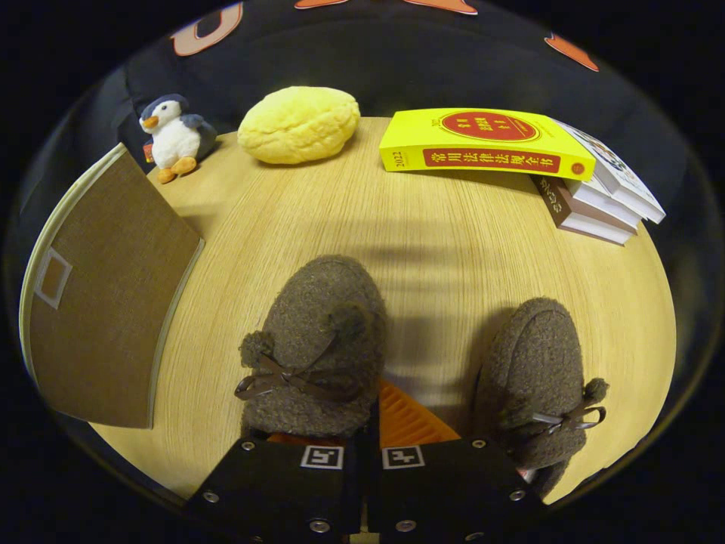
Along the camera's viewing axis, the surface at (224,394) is 16.4cm out.
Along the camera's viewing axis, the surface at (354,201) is 26.6cm out.
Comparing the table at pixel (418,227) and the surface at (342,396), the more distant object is the table at pixel (418,227).
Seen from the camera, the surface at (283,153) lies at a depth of 27.6cm.
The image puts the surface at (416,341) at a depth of 18.2cm.
